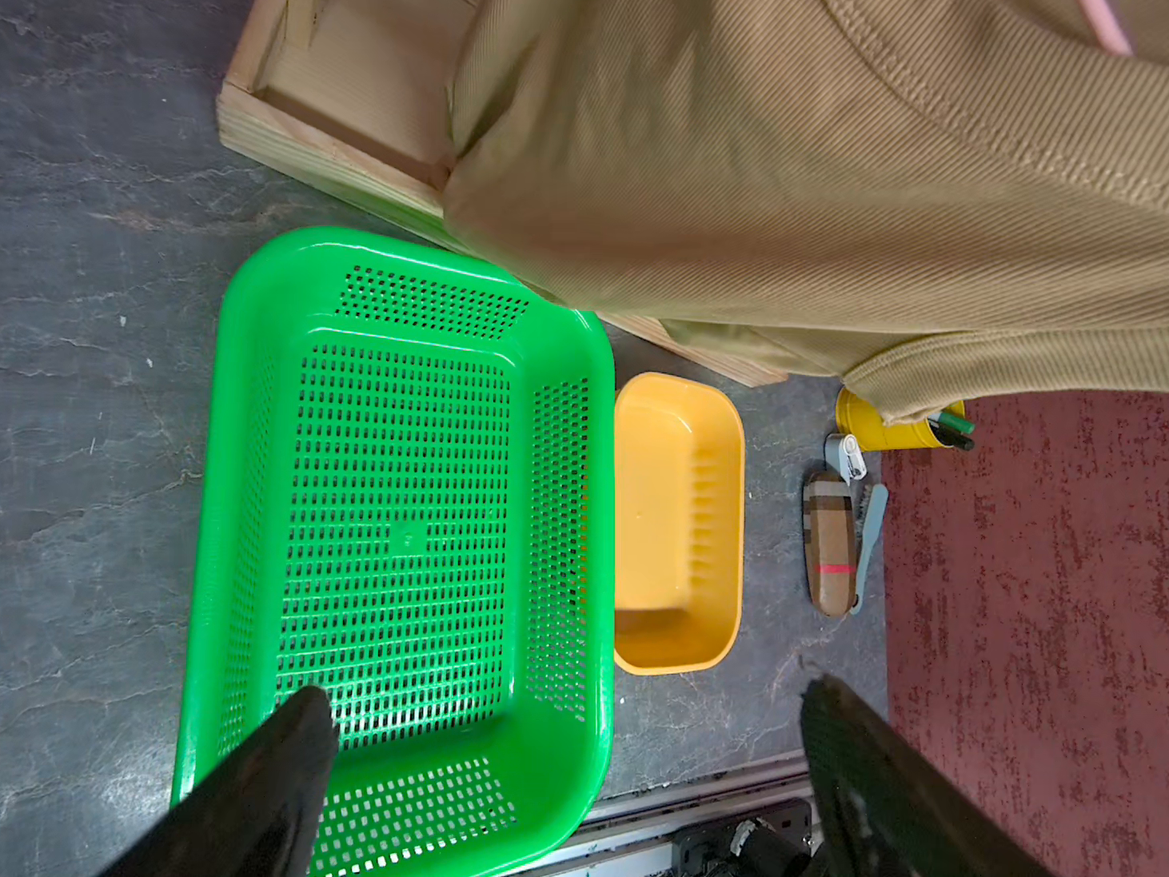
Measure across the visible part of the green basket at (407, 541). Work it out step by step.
Actual size ~ 26.2 cm
Edge pixels: (199, 543), (612, 584)
Size in pixels = sqrt((612 - 199)**2 + (584 - 543)**2) = 415 px
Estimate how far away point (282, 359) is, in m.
0.386
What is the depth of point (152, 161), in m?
0.372
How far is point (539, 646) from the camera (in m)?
0.441
